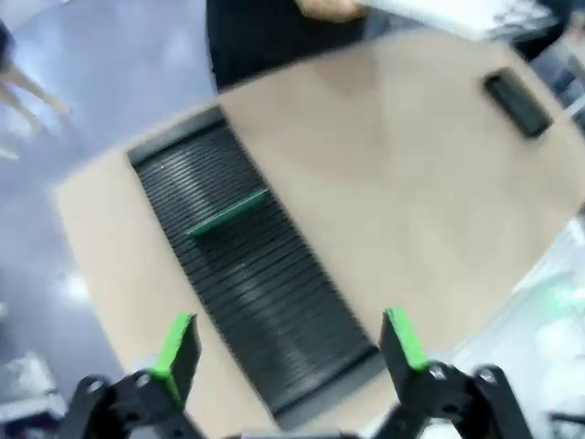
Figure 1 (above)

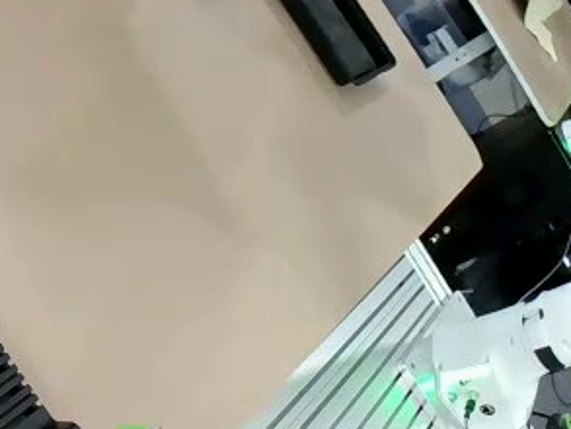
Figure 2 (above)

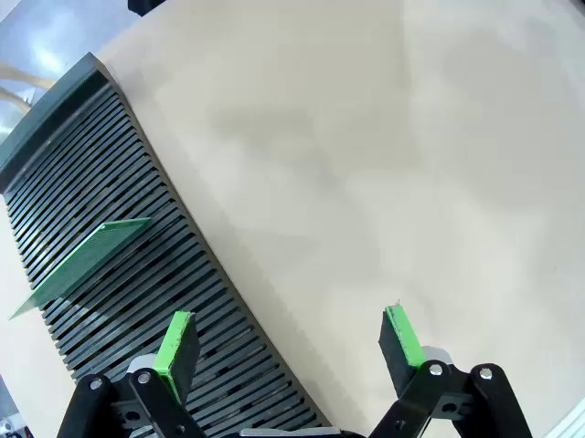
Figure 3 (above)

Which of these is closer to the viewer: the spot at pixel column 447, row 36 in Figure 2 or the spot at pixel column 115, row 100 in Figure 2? the spot at pixel column 115, row 100 in Figure 2
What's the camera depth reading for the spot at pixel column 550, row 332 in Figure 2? 0.914 metres
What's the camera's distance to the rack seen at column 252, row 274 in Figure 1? 0.462 metres
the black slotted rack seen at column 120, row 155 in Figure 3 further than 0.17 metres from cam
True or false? true
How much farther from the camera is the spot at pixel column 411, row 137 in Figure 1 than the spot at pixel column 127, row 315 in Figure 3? 0.349 metres
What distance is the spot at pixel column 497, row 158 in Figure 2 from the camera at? 2.115 metres
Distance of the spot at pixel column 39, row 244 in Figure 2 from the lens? 0.505 metres
